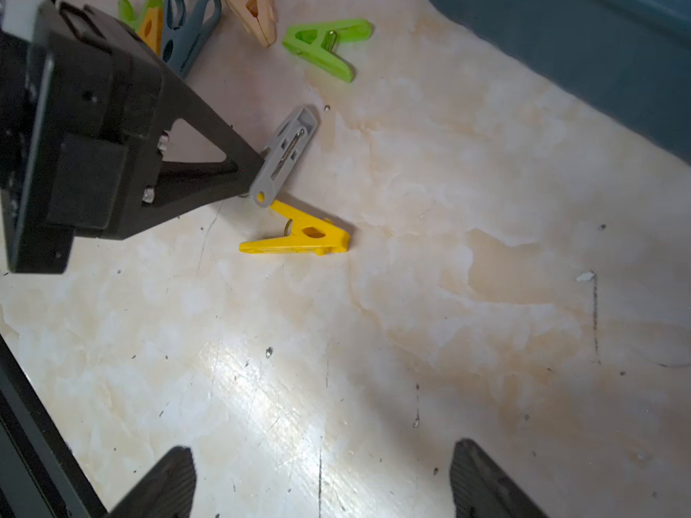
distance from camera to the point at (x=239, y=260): 7.5 in
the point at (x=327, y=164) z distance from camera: 7.5 in
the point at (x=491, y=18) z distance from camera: 6.4 in
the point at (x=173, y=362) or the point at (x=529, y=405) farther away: The point at (x=173, y=362)
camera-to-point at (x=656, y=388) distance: 5.7 in
